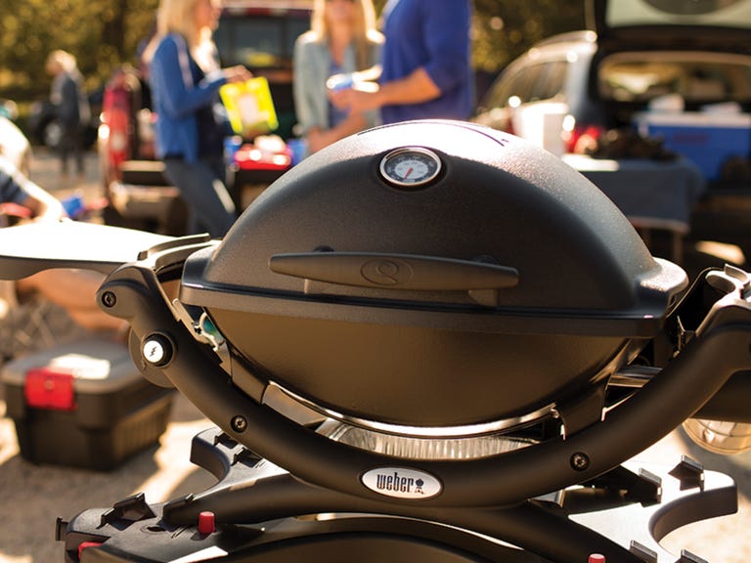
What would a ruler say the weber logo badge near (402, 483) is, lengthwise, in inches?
4 inches, roughly.

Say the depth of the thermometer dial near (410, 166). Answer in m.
That's 1.66 meters.

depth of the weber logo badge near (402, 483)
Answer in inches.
Somewhere near 68 inches.

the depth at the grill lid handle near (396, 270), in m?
Estimated at 1.64 meters.

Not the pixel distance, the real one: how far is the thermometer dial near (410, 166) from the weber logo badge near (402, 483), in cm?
Roughly 36 centimeters in a straight line.

